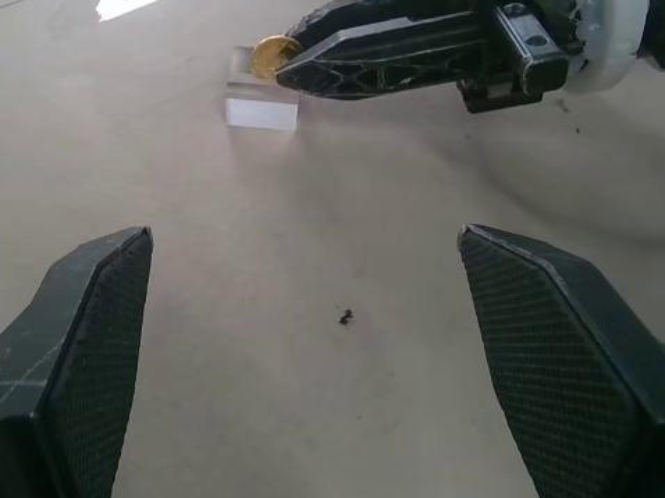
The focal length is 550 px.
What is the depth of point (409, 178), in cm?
20.5
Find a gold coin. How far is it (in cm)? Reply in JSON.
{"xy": [270, 56], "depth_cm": 21.2}
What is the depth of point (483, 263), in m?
0.10
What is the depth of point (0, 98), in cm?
23.4
